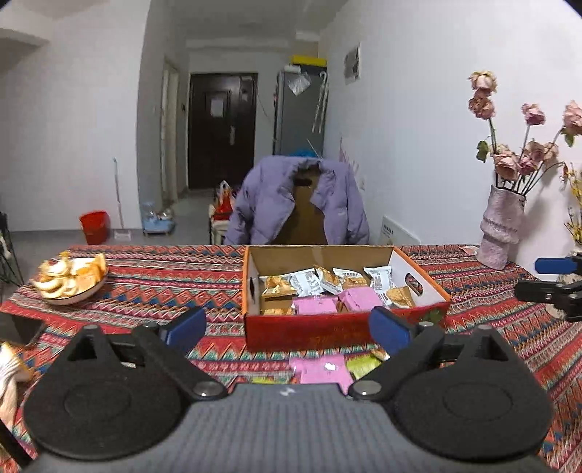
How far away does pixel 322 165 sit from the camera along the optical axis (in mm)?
1244

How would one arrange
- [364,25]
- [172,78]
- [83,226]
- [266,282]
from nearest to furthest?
[266,282]
[364,25]
[83,226]
[172,78]

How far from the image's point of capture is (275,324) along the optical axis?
34.1cm

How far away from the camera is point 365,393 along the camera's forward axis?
5.7cm

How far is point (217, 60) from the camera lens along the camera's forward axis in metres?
3.75

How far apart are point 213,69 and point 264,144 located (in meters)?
1.66

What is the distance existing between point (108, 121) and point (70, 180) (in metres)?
0.80

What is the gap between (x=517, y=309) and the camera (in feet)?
1.48

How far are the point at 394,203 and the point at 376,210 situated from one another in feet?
0.78

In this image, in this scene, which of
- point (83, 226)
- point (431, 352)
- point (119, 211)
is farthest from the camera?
point (119, 211)

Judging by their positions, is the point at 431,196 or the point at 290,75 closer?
the point at 431,196

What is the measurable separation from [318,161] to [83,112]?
2.54 m

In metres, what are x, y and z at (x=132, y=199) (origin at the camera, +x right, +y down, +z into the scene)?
(-1.611, -0.437, 2.442)

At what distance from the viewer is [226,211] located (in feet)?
5.23

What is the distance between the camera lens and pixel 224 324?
0.42 m

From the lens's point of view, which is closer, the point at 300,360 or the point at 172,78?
the point at 300,360

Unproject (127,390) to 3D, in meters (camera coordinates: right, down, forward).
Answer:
(-0.039, 0.036, 0.050)

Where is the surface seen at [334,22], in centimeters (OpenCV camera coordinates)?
(50.9, -246.1, 227.7)

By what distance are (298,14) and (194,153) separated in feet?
9.44

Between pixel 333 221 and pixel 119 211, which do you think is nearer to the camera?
pixel 333 221

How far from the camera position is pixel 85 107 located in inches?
76.13

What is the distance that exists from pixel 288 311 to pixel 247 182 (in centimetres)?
97.8

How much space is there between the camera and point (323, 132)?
2.92 m
